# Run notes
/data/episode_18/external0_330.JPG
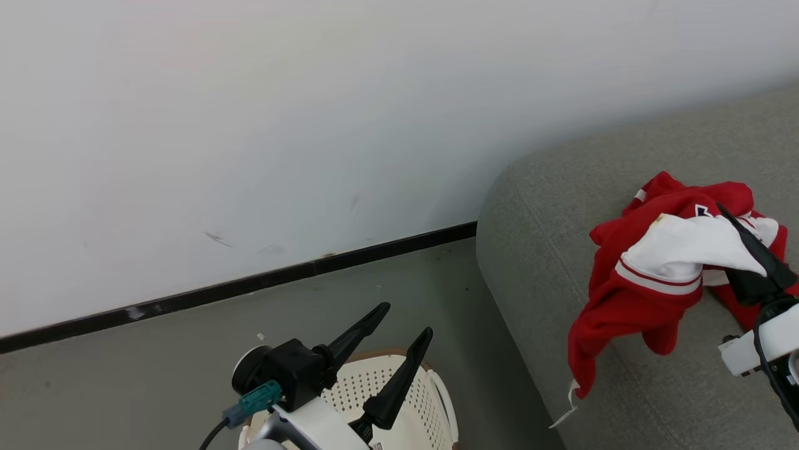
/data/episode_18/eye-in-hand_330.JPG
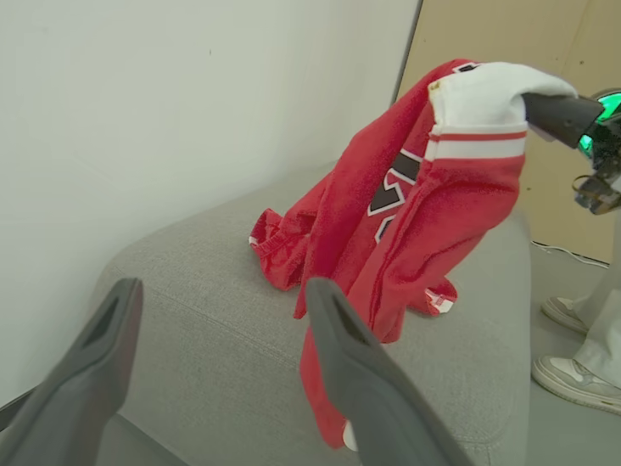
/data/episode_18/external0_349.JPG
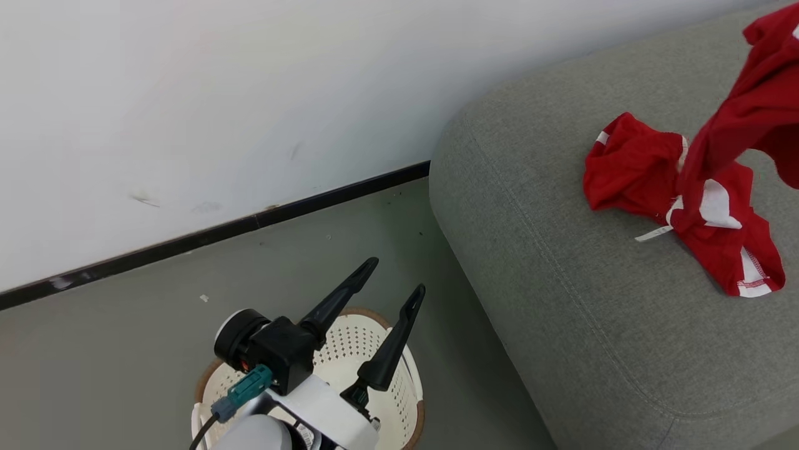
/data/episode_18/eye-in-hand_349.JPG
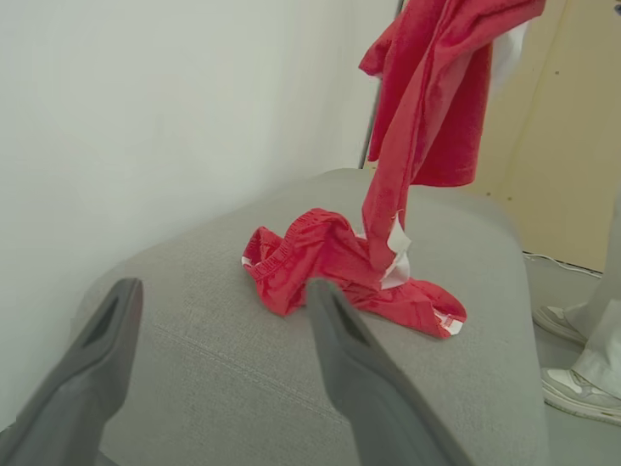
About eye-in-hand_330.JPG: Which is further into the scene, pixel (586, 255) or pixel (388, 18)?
Pixel (586, 255).

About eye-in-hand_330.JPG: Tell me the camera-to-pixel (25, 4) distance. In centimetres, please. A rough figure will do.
43 cm.

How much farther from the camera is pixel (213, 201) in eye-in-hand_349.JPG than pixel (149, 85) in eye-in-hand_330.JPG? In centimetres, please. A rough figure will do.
25 cm.

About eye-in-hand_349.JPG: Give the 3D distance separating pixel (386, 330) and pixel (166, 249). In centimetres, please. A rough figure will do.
31 cm.

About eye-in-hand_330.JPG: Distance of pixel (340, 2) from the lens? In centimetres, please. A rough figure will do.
114 cm.

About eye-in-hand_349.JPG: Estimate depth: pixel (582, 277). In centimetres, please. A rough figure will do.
183 cm.

